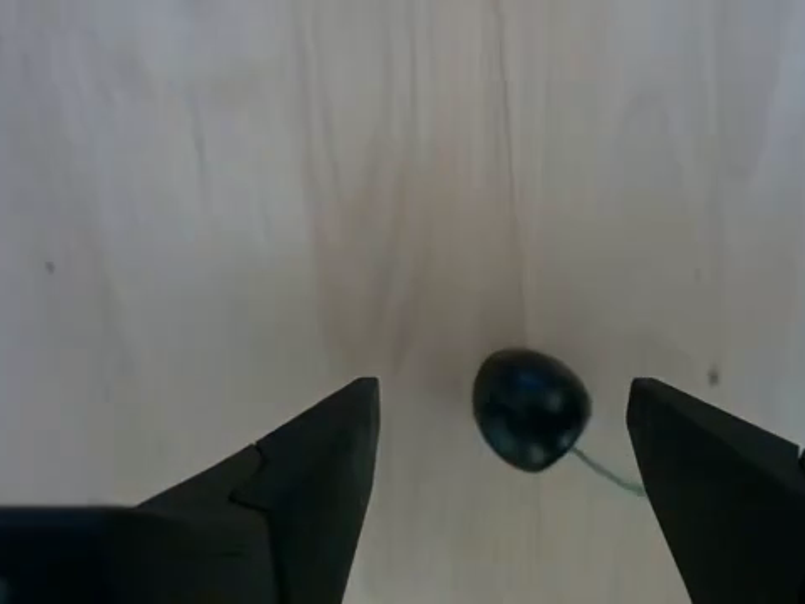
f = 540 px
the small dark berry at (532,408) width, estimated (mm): 24
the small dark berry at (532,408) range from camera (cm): 10.8
